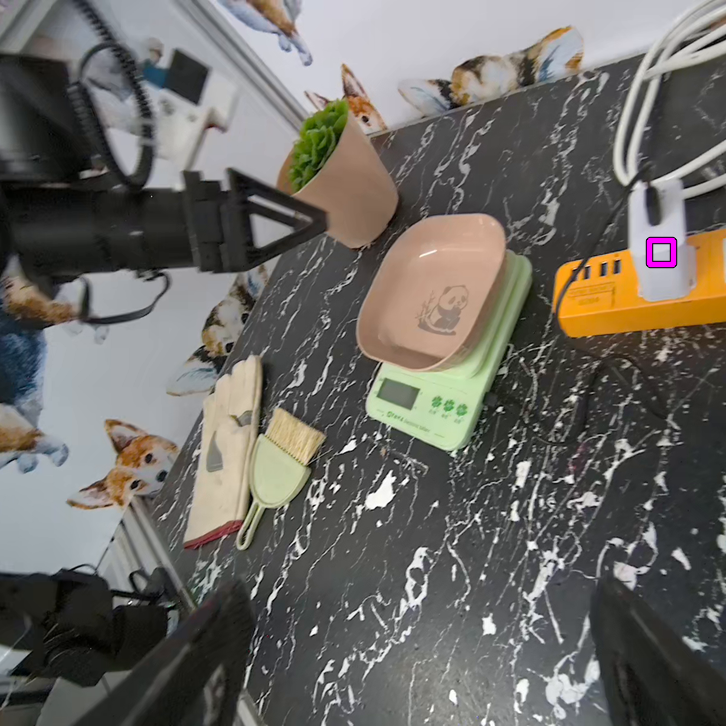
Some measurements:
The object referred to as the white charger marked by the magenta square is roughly 7cm long.
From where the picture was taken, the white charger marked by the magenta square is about 24cm away.
